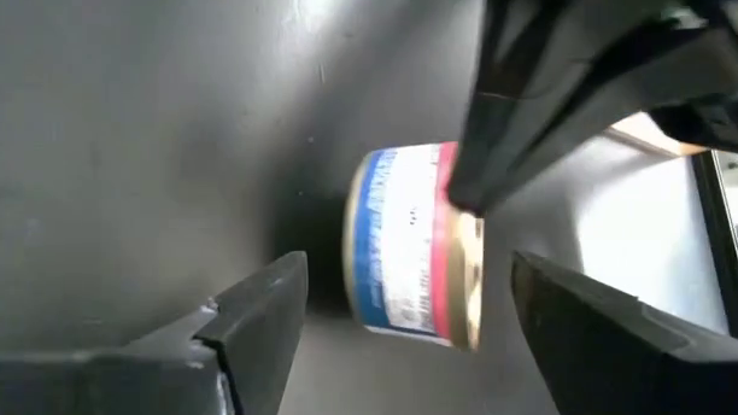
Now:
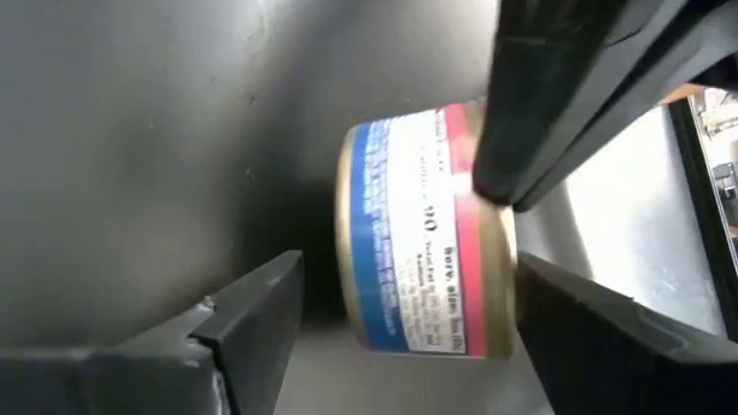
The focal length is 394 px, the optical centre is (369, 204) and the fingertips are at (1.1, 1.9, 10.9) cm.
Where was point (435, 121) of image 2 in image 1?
[432, 154]
